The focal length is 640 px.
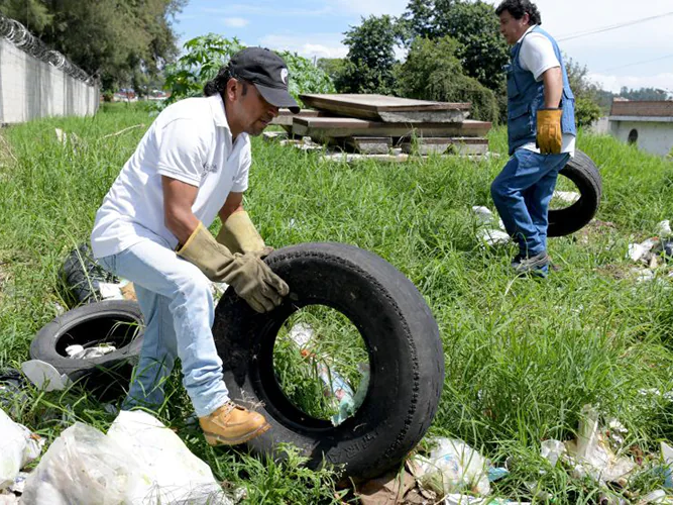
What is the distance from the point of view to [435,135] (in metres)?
8.16

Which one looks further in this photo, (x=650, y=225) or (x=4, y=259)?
(x=650, y=225)

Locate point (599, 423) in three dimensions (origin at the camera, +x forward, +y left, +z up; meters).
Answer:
(2.82, -1.16, -0.75)

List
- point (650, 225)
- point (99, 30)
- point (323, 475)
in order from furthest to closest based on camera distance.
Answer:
point (99, 30), point (650, 225), point (323, 475)

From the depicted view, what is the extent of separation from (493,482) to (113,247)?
1.78 meters

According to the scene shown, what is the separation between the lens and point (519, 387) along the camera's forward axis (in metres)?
2.79

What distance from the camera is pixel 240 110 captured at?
2621mm

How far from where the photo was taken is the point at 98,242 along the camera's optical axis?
8.44ft

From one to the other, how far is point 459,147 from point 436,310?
177 inches

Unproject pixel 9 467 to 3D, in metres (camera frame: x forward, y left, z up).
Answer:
(2.34, 1.19, -0.78)

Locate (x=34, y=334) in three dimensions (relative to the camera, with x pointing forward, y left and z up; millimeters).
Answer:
(3611, 1698, -463)

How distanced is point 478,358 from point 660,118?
37161mm

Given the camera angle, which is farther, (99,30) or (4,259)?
(99,30)

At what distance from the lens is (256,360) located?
9.11 ft

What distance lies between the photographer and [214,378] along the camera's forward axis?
2461mm

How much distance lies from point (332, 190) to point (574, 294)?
250 centimetres

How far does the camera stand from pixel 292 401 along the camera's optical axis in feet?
9.52

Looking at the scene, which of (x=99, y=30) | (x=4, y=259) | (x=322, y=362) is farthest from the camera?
(x=99, y=30)

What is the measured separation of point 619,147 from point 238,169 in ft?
28.9

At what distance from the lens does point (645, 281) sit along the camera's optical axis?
4405 mm

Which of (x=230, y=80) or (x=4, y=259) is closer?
(x=230, y=80)

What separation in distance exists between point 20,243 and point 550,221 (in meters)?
4.40

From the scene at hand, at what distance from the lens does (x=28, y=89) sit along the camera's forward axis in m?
19.4
